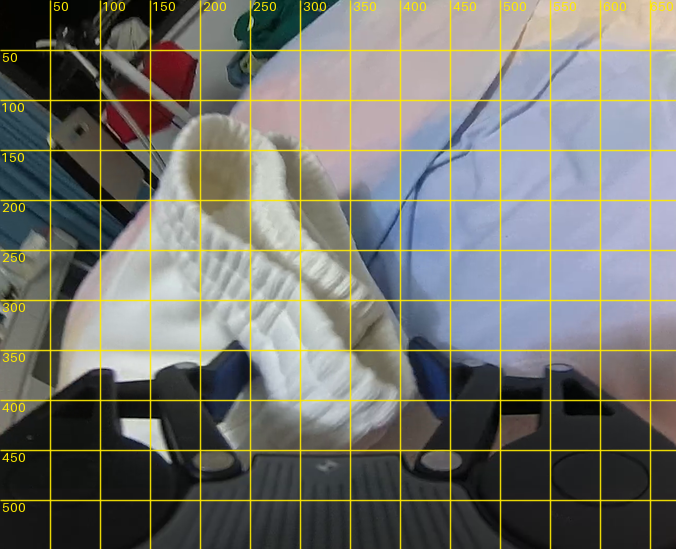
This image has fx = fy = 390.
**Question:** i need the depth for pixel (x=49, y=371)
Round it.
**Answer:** Roughly 126 centimetres.

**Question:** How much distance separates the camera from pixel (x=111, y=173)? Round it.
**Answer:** Roughly 104 centimetres.

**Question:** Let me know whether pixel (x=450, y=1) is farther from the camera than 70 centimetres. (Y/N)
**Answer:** N.

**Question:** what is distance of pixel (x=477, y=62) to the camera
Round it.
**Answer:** Roughly 25 centimetres.

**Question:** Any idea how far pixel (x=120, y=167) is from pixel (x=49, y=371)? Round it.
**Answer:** Roughly 92 centimetres.

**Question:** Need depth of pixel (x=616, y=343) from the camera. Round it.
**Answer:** Roughly 12 centimetres.

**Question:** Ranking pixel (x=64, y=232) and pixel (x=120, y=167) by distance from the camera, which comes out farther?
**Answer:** Pixel (x=64, y=232).

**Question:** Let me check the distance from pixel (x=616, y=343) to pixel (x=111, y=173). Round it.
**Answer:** Roughly 127 centimetres.

